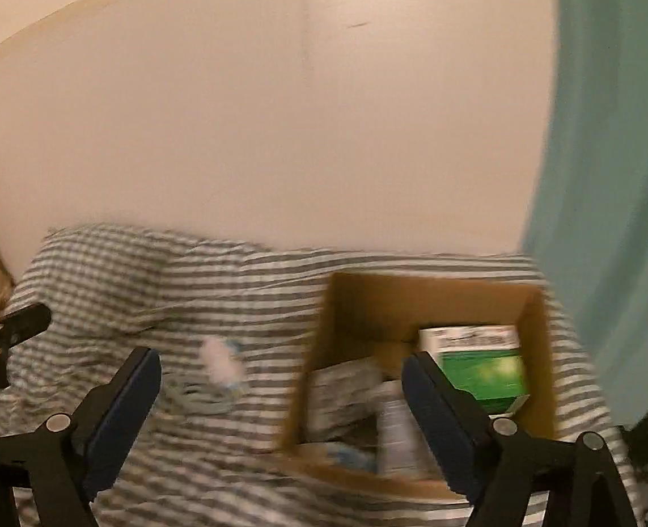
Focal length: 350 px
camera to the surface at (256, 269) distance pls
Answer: 46.9 cm.
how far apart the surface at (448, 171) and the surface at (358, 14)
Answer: 22.4 cm.
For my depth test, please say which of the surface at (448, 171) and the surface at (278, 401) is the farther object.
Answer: The surface at (448, 171).
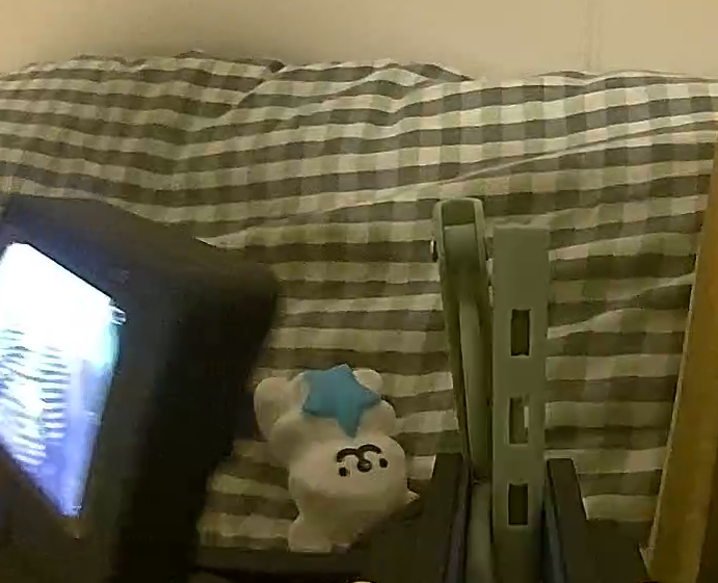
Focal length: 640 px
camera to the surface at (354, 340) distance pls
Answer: 26.1 cm.
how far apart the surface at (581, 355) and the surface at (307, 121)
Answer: 18.0 cm.
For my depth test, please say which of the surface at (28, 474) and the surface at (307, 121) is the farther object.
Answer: The surface at (307, 121).
